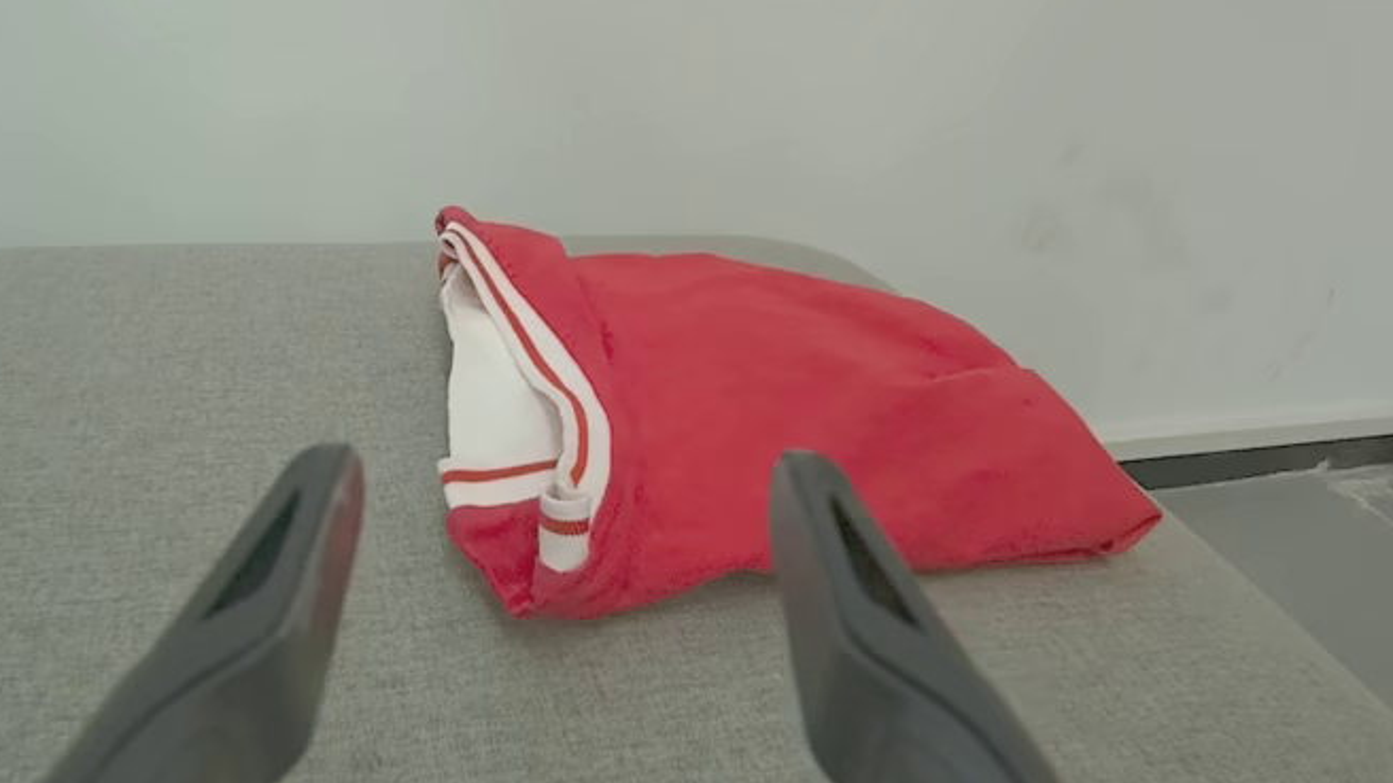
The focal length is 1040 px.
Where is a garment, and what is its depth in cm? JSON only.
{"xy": [650, 370], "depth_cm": 31.5}
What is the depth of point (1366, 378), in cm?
96.9
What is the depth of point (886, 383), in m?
0.326
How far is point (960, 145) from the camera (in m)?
0.731
